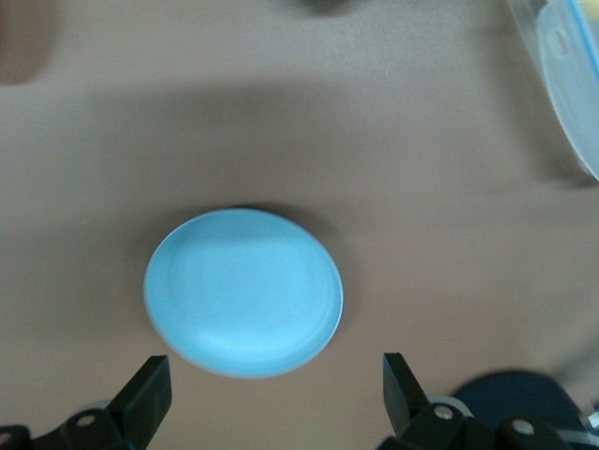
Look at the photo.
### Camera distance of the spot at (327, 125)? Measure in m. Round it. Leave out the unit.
0.32

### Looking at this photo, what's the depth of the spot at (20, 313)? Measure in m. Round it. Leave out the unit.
0.41

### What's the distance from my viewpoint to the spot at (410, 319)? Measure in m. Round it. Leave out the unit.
0.40

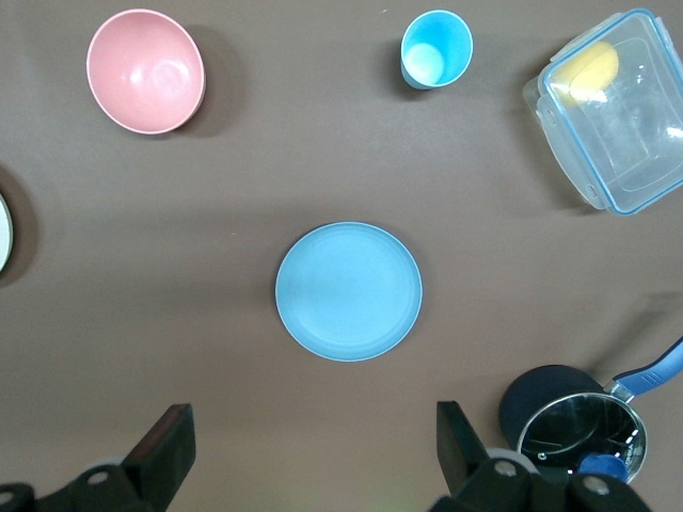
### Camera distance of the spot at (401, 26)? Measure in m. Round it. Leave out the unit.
0.51

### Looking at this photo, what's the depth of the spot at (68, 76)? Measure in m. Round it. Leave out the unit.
0.53

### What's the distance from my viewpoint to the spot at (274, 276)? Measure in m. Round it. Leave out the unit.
0.59

